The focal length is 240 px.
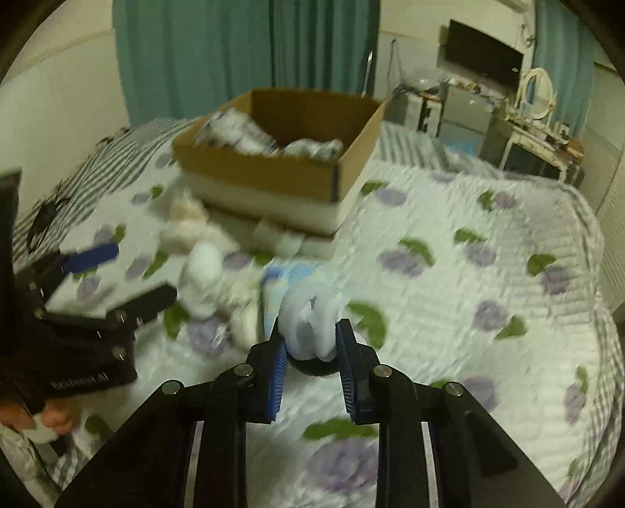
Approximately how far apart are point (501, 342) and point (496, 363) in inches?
1.06

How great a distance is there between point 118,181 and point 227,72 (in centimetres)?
132.4

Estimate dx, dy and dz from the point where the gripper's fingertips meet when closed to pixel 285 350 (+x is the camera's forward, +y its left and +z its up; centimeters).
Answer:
(-2.4, 1.3, -0.4)

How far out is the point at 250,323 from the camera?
18.2cm

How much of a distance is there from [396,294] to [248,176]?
18.6cm

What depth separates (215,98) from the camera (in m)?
1.14

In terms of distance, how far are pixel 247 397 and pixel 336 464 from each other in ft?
0.37

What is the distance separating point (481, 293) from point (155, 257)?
37.8 cm

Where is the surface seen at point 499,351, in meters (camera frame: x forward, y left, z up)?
(0.169, -0.182, -0.087)

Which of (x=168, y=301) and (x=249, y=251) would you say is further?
(x=249, y=251)

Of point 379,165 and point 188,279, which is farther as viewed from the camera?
point 379,165

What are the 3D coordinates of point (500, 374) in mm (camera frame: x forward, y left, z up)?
(151, -172, -102)

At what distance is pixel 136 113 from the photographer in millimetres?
645

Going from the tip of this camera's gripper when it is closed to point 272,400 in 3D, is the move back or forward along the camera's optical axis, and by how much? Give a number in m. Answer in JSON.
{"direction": "back", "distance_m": 0.061}

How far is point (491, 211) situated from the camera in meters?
0.28

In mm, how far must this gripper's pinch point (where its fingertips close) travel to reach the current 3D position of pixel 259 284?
89

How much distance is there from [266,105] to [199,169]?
182mm

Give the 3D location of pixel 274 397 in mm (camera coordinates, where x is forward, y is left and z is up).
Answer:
(70, 12, -44)

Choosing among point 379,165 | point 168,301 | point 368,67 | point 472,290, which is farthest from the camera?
point 368,67

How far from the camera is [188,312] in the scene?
19.6 cm

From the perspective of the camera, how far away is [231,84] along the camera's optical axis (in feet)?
4.01

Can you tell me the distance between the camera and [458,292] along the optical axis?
22.0cm

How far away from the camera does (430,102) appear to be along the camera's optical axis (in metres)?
1.25

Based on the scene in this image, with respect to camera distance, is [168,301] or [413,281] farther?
[413,281]

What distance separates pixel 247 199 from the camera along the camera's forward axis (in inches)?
10.03

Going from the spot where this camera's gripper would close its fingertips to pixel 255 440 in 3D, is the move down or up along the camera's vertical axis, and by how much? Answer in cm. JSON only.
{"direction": "down", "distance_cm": 9.1}

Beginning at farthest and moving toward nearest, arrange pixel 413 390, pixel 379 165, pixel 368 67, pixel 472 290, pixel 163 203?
pixel 368 67 → pixel 379 165 → pixel 163 203 → pixel 472 290 → pixel 413 390
